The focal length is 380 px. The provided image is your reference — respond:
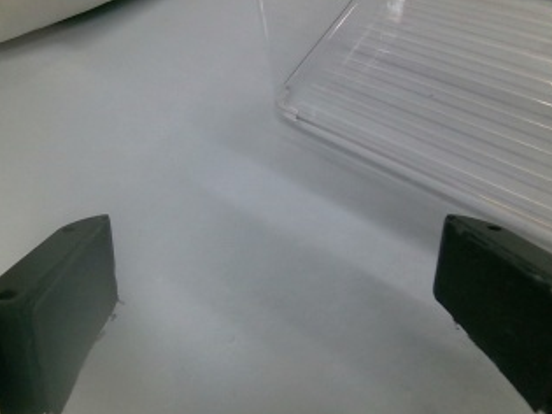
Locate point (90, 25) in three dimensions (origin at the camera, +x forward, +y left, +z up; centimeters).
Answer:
(21.1, 10.8, 10.5)

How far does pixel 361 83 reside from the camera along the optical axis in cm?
16.8

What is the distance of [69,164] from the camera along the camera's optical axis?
0.558 ft

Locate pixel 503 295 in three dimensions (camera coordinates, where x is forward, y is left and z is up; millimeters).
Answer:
(78, -44, -17)

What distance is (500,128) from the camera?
15.0 centimetres

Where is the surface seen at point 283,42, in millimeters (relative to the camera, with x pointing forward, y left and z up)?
(186, -3, 80)

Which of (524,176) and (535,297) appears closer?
(535,297)

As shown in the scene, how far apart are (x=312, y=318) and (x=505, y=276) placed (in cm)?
6.5

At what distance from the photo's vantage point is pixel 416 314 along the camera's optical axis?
126 mm

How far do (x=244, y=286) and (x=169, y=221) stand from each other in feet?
0.137

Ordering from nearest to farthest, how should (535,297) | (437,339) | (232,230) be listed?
1. (535,297)
2. (437,339)
3. (232,230)

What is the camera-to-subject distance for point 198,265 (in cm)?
14.1

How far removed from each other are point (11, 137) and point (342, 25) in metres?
0.174

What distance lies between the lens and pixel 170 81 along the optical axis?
0.184 m

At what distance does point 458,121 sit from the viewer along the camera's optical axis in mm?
154

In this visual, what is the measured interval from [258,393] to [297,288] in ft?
0.118

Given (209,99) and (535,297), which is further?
(209,99)

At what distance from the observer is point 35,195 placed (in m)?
0.164

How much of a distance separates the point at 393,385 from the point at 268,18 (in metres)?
0.173

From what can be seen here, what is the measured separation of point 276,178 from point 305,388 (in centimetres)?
7.7

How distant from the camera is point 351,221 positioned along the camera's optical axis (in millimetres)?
142

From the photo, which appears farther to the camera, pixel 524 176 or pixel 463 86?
pixel 463 86

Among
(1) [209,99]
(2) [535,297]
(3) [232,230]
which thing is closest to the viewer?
(2) [535,297]
